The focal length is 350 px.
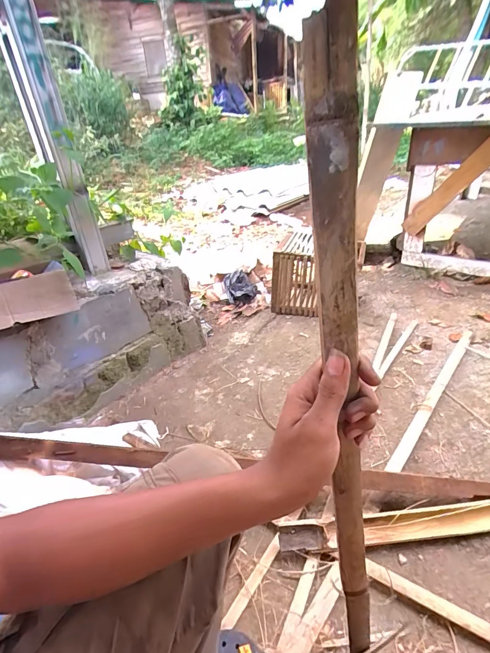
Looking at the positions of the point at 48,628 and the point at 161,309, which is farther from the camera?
the point at 161,309

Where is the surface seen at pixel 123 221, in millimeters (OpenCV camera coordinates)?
(-433, -375, 1261)

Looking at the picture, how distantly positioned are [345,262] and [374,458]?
2.798 feet

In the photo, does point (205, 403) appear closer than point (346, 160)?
No

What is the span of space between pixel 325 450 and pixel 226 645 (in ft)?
1.821

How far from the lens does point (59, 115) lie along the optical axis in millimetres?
996

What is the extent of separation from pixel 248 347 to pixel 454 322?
34.95 inches

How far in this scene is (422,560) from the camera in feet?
2.370

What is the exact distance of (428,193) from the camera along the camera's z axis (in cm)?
179.3

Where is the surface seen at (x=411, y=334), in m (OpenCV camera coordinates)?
(0.671, 0.033, 1.429)

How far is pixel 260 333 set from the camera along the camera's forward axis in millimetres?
1524

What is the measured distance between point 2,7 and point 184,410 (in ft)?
3.734

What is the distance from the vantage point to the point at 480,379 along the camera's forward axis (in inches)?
46.34

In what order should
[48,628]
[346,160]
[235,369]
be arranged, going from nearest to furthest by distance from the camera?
[346,160]
[48,628]
[235,369]

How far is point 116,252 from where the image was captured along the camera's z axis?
142.3cm

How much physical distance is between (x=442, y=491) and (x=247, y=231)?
7.353 feet

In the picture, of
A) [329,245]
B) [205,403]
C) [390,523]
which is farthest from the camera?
[205,403]

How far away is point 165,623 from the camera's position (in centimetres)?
31.6

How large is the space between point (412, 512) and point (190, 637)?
1.882ft

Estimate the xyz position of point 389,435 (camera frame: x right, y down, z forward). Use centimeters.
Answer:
(41.0, 30.9, 100.9)

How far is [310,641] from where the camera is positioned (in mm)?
611

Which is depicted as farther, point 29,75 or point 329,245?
point 29,75

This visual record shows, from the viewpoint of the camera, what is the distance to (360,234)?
7.464 feet
